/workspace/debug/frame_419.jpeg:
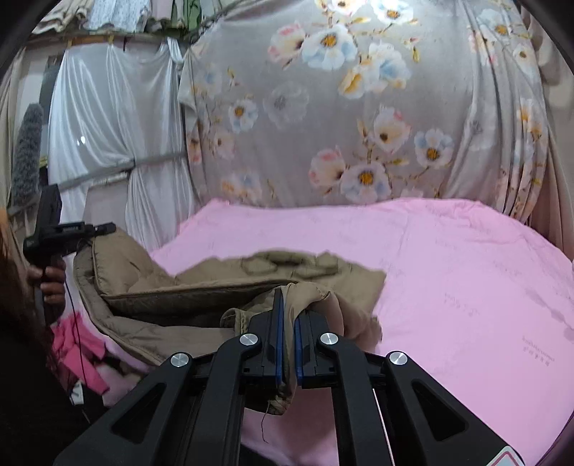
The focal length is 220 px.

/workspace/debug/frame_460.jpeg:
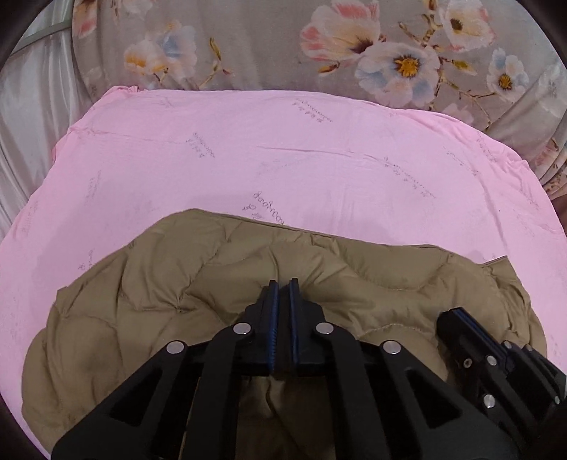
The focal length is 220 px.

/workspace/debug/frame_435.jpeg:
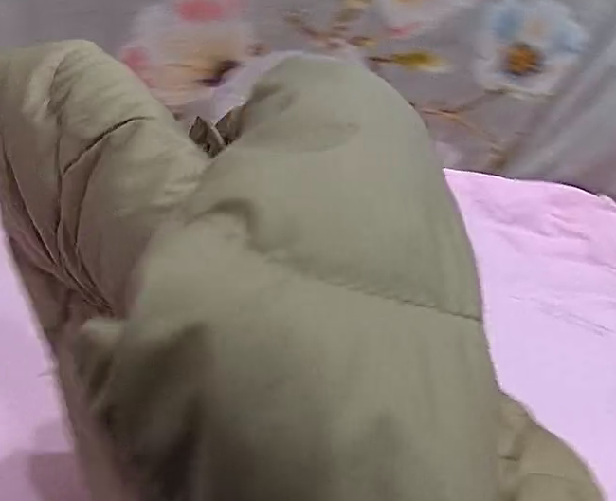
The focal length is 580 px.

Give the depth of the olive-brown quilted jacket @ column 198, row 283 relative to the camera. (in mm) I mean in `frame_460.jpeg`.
128 millimetres
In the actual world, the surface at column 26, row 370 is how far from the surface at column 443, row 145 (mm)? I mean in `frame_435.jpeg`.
644 millimetres
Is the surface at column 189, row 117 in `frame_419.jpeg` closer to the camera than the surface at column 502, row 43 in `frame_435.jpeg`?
no
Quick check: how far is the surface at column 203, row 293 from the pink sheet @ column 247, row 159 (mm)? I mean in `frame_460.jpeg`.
240 millimetres
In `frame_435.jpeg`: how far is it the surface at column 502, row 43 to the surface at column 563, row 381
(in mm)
478 millimetres
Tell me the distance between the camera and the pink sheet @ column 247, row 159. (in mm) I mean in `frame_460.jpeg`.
315 millimetres
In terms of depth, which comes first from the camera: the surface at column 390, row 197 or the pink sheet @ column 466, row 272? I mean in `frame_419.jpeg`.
the pink sheet @ column 466, row 272
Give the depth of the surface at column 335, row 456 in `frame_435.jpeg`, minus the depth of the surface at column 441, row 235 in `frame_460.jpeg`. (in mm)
-167 millimetres
